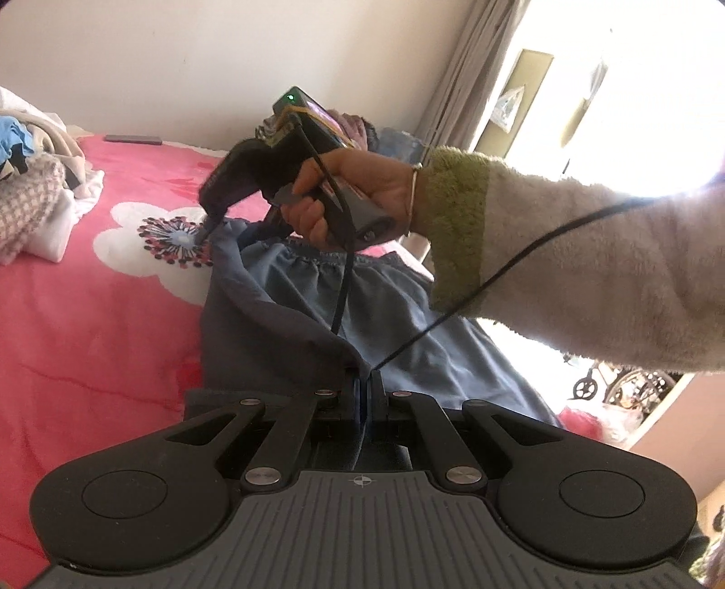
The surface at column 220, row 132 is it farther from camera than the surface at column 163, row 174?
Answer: Yes.
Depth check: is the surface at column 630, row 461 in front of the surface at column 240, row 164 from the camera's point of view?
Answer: Yes.
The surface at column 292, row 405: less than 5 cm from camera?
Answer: No.
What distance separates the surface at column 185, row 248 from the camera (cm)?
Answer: 37.2
